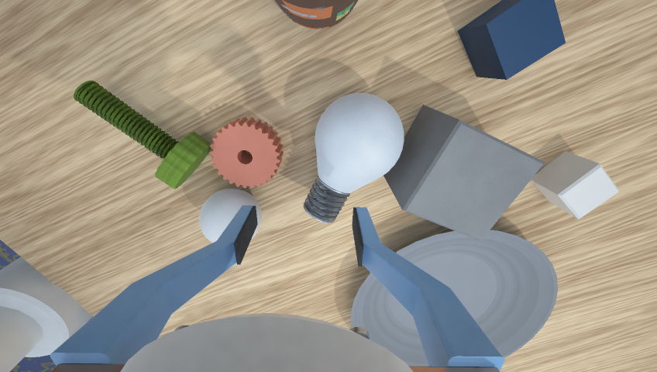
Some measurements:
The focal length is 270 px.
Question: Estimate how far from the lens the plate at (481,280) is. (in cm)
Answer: 25.1

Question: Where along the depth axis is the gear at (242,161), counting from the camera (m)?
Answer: 0.183

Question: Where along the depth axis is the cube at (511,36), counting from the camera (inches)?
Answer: 5.6

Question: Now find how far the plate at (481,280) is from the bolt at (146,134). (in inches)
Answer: 11.6

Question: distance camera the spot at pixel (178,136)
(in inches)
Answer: 7.6

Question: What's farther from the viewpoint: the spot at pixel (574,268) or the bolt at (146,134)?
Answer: spot at pixel (574,268)

